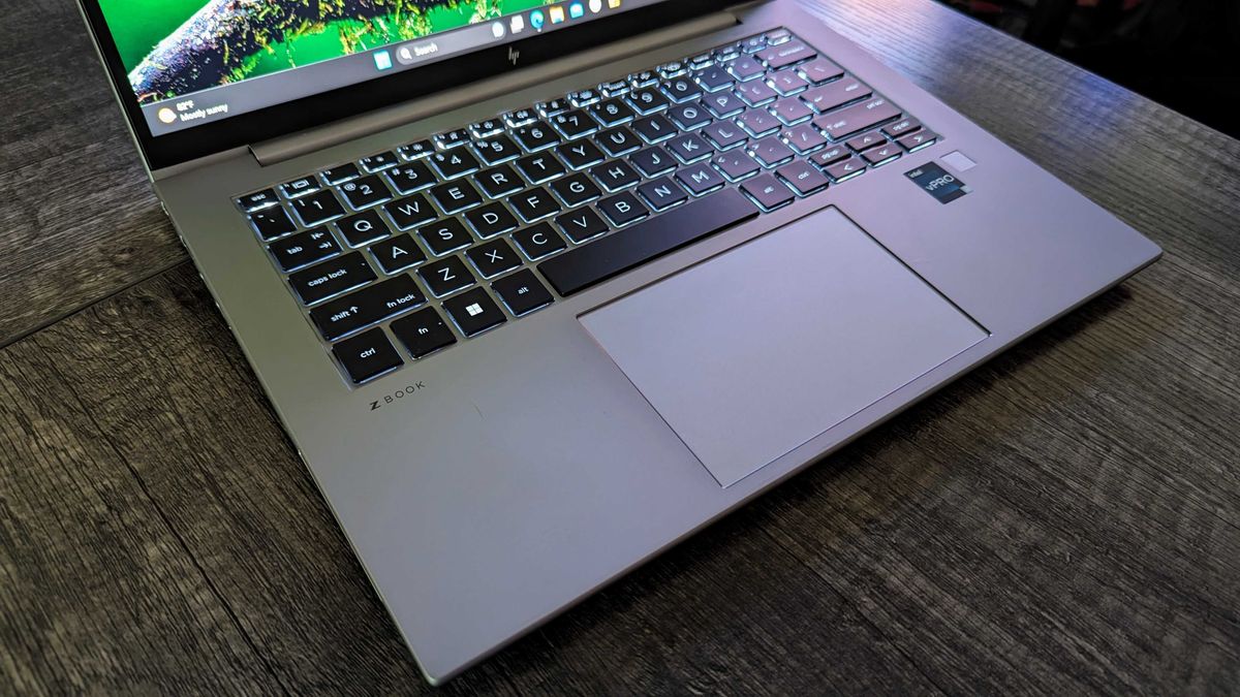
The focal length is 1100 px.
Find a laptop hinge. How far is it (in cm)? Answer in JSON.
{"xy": [479, 90], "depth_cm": 49.0}
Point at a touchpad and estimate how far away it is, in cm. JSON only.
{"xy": [777, 341], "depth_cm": 40.4}
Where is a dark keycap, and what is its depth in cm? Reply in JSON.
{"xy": [645, 241], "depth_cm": 43.5}
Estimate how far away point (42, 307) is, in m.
0.423
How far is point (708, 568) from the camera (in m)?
0.364
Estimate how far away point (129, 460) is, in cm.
37.6
